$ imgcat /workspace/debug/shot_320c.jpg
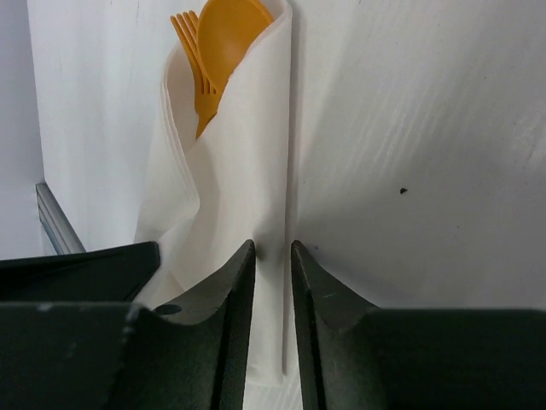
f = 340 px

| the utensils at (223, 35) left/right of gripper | left |
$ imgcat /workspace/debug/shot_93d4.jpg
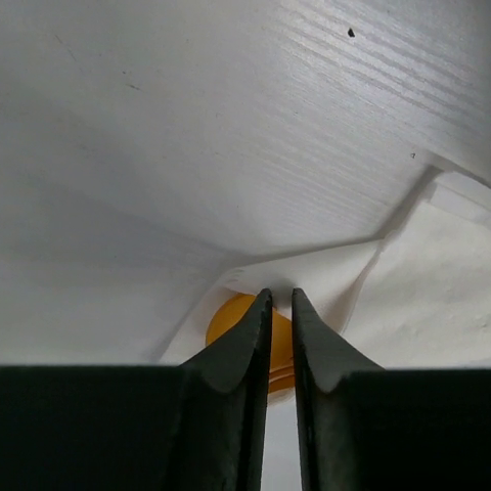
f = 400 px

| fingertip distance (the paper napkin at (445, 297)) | 77 mm |
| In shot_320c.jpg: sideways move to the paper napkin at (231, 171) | left 20 mm |
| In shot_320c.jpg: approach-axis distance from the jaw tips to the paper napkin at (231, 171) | 32 mm |
